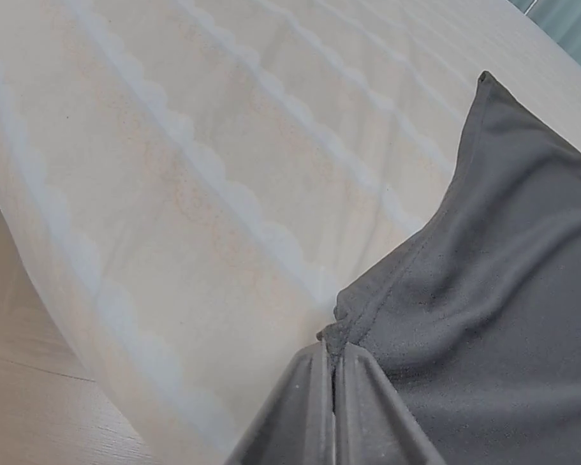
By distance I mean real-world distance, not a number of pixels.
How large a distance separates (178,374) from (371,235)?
0.118 meters

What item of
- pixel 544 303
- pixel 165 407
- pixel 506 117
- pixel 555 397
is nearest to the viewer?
pixel 165 407

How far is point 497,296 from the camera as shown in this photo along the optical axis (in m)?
0.167

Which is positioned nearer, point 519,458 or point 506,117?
point 519,458

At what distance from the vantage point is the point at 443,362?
0.474 feet

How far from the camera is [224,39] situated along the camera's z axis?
218mm

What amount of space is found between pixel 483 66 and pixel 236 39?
0.344 metres

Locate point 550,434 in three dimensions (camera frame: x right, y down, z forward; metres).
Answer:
(0.140, 0.121, 0.139)

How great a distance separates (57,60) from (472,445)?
0.306 m

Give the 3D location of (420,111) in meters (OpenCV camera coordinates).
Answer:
(0.109, -0.101, 0.253)

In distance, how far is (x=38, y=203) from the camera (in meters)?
0.138

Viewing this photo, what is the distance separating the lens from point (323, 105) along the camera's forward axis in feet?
0.714

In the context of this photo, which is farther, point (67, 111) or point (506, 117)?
point (506, 117)

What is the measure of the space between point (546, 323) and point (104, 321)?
9.72 inches

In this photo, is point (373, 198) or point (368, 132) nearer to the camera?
point (373, 198)

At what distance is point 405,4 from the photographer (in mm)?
383

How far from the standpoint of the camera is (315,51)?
0.245 meters

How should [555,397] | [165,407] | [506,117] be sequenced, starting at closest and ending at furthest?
1. [165,407]
2. [555,397]
3. [506,117]

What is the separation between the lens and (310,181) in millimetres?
185

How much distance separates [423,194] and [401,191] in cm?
1.8

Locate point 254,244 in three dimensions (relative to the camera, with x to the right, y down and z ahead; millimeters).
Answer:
(-17, 6, 159)

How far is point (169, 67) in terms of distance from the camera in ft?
0.622

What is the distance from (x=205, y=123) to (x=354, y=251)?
0.358 feet
